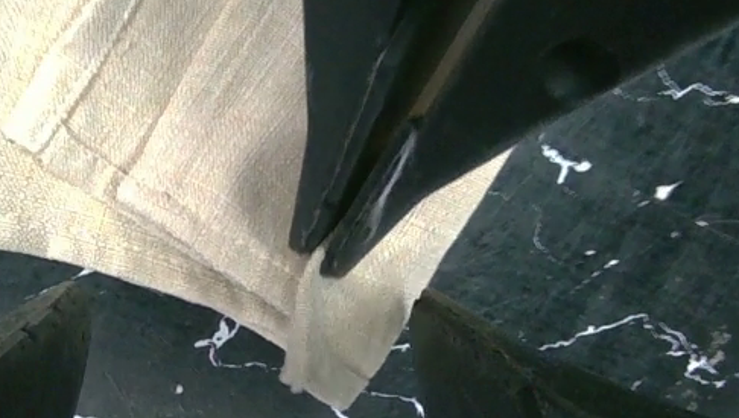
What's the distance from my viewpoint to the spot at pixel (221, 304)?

162 millimeters.

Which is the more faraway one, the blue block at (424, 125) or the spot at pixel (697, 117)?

This image doesn't seem to have a blue block in it.

